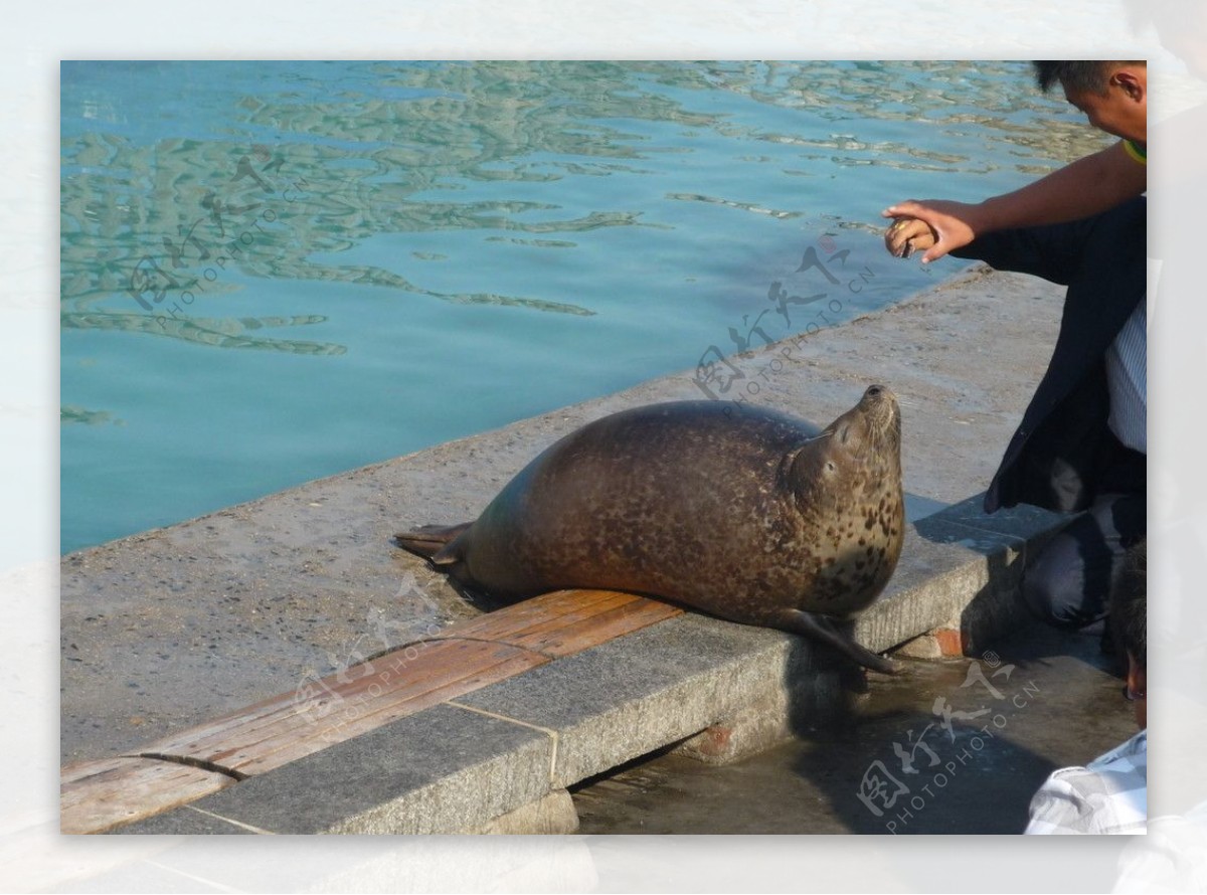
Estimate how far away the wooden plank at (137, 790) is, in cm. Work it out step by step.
Endpoints: (60, 830), (232, 777)
True size ≈ 37.4 cm
Size in pixels = √((232 − 60)² + (830 − 777)²) = 180 px
Focal length ≈ 3110 px
Distance = focal length × true size ÷ size in pixels = 3110 × 37.4 ÷ 180 = 646.2 cm
